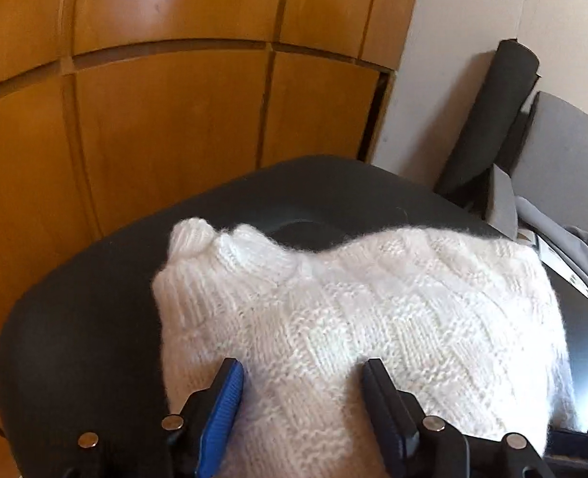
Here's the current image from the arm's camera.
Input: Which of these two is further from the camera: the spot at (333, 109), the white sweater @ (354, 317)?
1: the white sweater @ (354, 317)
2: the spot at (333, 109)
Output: 2
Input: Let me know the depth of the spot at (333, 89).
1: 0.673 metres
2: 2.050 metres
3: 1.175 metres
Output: 1
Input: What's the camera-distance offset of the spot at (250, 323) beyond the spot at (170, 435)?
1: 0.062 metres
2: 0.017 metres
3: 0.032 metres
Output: 1
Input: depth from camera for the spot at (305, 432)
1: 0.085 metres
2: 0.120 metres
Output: 1
